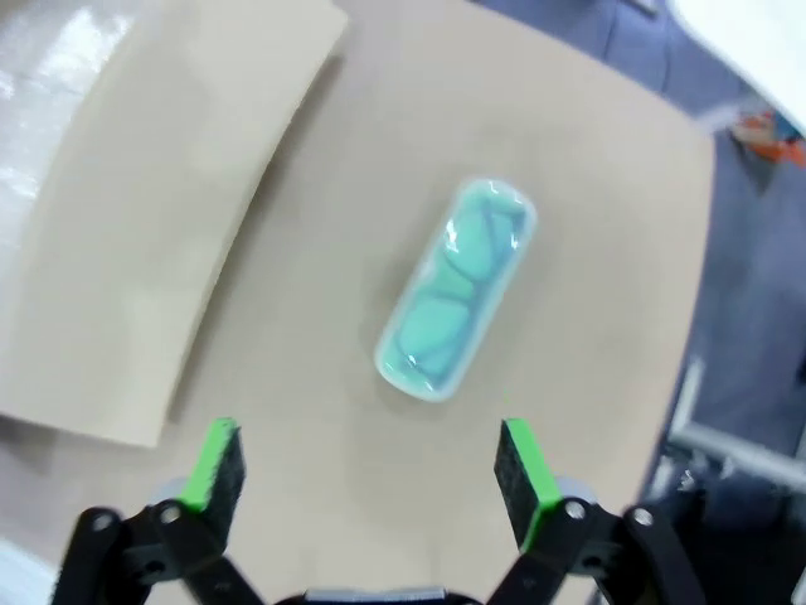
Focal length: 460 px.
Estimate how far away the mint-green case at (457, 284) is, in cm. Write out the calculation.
Real size ≈ 16.5 cm
Endpoints: (404, 391), (508, 184)
Apparent size = √((508 - 404)² + (391 - 184)²) = 232 px
Distance = focal length × real size / apparent size = 460 × 16.5 / 232 = 32.7 cm
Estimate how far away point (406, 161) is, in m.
0.32
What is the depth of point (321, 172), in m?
0.31
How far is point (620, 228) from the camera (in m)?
0.35
